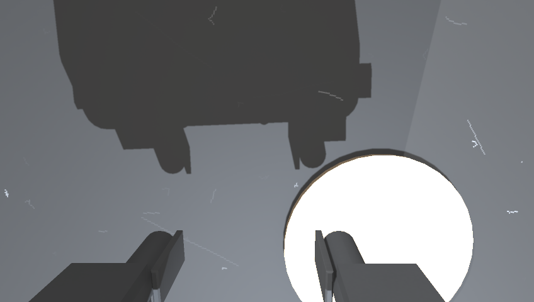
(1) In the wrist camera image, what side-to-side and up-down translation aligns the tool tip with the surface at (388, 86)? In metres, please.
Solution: right 0.060 m, up 0.055 m
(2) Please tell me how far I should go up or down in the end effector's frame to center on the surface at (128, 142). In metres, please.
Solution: up 0.030 m
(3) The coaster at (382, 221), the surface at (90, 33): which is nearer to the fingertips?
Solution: the coaster
